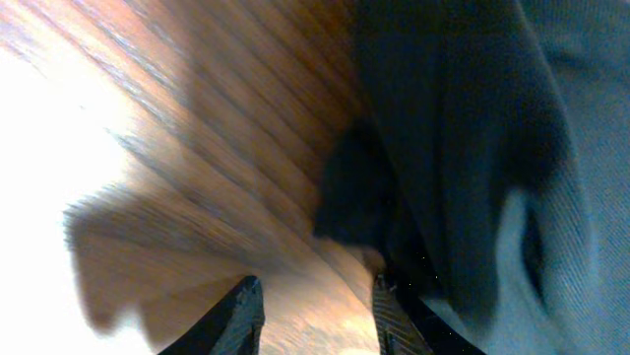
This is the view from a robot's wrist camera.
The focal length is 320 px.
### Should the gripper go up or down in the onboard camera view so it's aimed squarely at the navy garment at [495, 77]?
That's a move up.

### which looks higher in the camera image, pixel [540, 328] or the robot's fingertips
In the camera image, the robot's fingertips appear higher than pixel [540, 328].

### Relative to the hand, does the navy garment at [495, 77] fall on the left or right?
My answer: right.

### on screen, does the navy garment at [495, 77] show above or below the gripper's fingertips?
The navy garment at [495, 77] appears above the gripper's fingertips in the picture.

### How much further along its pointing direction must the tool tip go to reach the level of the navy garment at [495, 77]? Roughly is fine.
Approx. 17 mm.

